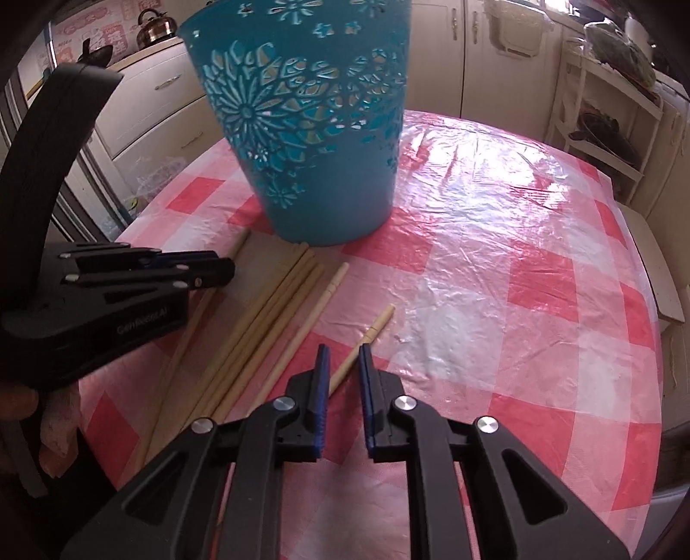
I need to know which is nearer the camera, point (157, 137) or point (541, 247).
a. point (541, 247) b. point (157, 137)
a
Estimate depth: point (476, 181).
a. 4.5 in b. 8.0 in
b
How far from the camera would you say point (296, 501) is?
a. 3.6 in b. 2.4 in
a
